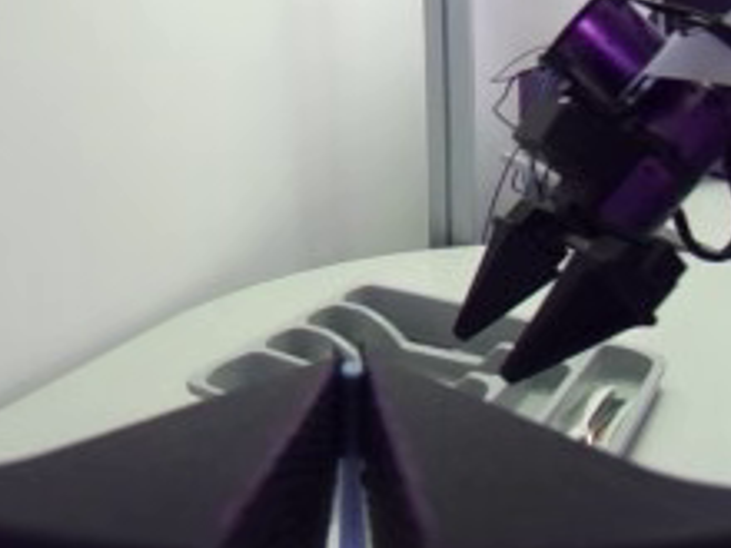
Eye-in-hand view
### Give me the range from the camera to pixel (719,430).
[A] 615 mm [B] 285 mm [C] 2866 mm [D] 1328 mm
A

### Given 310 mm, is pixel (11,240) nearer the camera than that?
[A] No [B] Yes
A

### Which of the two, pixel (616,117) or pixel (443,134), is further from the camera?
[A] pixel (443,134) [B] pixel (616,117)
A

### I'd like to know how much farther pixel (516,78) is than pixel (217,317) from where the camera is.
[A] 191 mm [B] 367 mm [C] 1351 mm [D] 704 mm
D

